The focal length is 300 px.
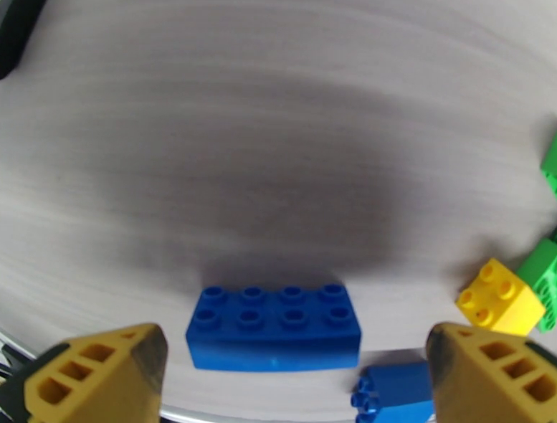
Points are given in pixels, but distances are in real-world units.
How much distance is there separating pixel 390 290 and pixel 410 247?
0.02m

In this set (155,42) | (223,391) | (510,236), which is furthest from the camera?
(223,391)

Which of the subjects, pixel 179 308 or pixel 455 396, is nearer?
pixel 455 396

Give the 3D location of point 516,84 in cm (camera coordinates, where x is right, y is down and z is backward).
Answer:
(11.4, -6.0, -9.7)

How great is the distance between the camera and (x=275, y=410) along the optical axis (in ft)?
0.51

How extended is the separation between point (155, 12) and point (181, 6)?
12 millimetres

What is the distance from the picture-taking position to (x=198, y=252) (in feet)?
0.40

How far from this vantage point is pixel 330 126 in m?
0.11

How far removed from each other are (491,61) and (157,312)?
0.648 ft

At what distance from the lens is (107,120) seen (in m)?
0.10

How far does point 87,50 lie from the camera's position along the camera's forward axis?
9.4cm

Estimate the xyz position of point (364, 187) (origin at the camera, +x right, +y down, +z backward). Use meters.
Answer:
(0.033, -0.009, -0.113)

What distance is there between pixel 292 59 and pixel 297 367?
4.42 inches

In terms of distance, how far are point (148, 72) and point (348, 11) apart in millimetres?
80

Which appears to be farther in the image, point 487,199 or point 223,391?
point 223,391

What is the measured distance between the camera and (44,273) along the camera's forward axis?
0.13 metres

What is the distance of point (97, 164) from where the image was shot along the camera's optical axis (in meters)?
0.11

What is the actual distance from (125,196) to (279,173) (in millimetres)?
66

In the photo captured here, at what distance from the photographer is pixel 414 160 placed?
0.11 m

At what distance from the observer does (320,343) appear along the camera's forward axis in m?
0.10

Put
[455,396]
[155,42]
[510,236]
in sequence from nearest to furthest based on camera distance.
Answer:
[455,396], [155,42], [510,236]

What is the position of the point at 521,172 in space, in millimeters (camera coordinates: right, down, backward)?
(121, -18, -110)

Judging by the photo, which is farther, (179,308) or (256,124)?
(179,308)
